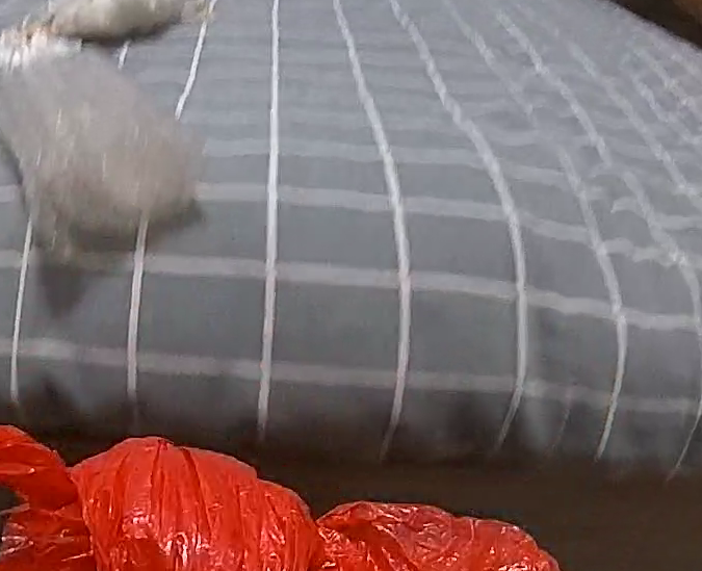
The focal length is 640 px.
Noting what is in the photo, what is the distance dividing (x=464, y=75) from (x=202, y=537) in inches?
14.50

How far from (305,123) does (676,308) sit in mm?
193

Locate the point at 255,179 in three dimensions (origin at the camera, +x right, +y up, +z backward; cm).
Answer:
(-3.8, 4.5, -26.4)

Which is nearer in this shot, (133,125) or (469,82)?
(133,125)

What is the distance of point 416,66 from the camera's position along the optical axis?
40.7 cm

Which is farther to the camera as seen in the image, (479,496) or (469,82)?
(469,82)

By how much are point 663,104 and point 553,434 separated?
333 millimetres

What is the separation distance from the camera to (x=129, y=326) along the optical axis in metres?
0.228

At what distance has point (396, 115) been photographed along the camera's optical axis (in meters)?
0.331

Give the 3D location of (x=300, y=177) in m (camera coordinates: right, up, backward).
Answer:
(-0.020, 0.046, -0.268)

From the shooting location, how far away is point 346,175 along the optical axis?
27.3cm

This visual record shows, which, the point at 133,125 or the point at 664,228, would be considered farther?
the point at 664,228

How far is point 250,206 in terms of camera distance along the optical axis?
0.828 ft

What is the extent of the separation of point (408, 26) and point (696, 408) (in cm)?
34.6

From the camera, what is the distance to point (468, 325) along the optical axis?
0.244 m

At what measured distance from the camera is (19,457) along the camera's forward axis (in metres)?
0.102

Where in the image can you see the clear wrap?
(94,151)

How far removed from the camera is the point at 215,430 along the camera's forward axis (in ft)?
0.778
